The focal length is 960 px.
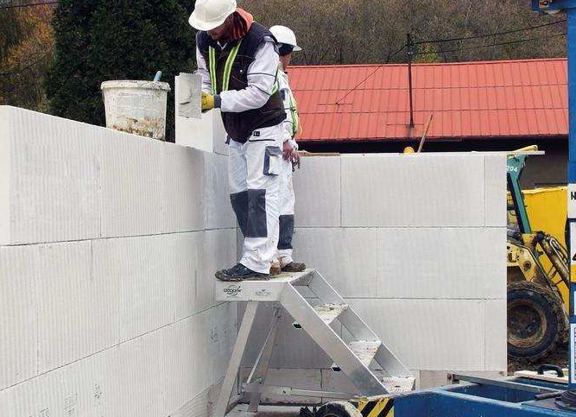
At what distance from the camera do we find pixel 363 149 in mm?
21277

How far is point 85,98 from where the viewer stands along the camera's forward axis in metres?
25.7

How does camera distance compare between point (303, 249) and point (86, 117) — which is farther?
point (86, 117)

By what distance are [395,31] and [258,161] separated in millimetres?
31695

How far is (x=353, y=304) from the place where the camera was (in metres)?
7.27

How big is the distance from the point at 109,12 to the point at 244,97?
71.5ft

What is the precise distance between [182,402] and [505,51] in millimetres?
31885

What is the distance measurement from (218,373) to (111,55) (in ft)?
67.5

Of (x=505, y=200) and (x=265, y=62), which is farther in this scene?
(x=505, y=200)

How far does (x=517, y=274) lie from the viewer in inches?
420

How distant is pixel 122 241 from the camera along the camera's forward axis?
479 centimetres

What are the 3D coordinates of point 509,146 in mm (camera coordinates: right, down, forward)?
(4771, -1337, 20570)

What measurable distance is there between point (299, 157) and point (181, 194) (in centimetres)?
121

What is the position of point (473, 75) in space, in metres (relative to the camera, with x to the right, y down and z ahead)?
(4.43, -3.17, 22.83)

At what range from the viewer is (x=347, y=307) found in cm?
662

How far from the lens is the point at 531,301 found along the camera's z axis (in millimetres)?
10051

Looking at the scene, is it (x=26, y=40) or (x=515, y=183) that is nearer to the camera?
(x=515, y=183)

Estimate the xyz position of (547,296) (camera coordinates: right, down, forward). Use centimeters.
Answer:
(270, 92, 1001)

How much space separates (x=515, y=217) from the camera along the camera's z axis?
1186 centimetres

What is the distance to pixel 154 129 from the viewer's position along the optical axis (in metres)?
5.60

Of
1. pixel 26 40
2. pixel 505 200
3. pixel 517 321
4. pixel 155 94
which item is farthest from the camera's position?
pixel 26 40

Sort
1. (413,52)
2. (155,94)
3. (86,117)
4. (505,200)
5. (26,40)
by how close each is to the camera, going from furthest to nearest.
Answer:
(413,52) > (86,117) > (26,40) > (505,200) > (155,94)

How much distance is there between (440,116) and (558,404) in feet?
53.0
